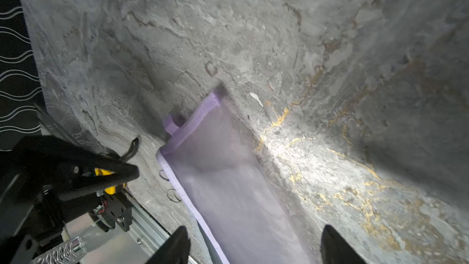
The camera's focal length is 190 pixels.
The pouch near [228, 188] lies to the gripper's left.
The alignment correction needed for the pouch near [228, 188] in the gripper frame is 3.0 centimeters left and 4.5 centimeters down.
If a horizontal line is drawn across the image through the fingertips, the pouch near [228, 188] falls above it.
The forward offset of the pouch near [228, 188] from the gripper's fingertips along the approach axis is 8.4 centimeters.
